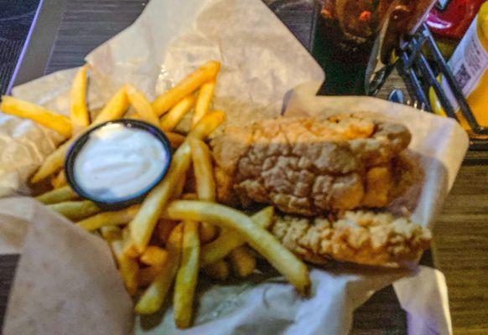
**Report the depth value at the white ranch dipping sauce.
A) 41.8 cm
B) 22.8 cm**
A) 41.8 cm

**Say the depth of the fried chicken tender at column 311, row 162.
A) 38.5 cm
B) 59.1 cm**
A) 38.5 cm

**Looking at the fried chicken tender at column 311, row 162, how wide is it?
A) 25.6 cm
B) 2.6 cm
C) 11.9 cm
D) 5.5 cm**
D) 5.5 cm

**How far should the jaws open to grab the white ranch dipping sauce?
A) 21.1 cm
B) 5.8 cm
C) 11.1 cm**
B) 5.8 cm

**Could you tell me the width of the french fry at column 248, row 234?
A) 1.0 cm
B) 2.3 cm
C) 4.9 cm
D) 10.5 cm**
A) 1.0 cm

